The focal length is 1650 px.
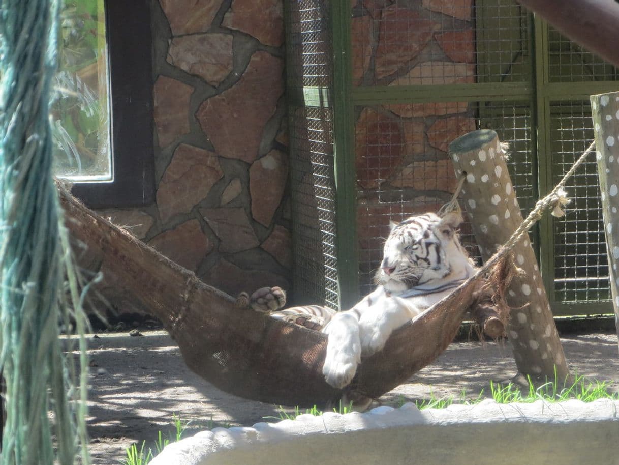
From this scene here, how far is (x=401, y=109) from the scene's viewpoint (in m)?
10.5

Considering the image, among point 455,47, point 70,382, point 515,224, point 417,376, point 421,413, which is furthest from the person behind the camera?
point 455,47

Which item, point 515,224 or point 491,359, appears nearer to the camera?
point 515,224

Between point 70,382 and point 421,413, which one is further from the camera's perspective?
point 421,413

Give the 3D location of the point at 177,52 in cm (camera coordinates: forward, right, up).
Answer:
(1063, -85, 116)

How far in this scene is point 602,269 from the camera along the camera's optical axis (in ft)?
38.4

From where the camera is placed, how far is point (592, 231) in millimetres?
11273

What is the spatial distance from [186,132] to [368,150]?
1.22 meters

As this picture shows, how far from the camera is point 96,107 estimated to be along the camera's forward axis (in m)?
10.5

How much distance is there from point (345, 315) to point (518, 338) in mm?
1349

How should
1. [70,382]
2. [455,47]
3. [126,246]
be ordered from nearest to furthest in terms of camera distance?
1. [70,382]
2. [126,246]
3. [455,47]

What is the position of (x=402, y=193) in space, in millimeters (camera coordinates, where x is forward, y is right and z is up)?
(10633, 598, 254)

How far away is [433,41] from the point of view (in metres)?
10.5

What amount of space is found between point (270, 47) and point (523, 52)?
1.65 m

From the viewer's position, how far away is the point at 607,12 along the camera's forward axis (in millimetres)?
1553

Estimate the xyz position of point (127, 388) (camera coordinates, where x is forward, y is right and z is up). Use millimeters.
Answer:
(8453, -931, -798)

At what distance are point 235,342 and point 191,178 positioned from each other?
15.2ft

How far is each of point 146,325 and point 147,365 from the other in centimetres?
159

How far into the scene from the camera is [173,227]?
428 inches

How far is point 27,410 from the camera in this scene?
73.7 inches

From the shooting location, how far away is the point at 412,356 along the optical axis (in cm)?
617

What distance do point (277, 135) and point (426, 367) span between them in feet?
7.74

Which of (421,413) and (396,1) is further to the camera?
(396,1)
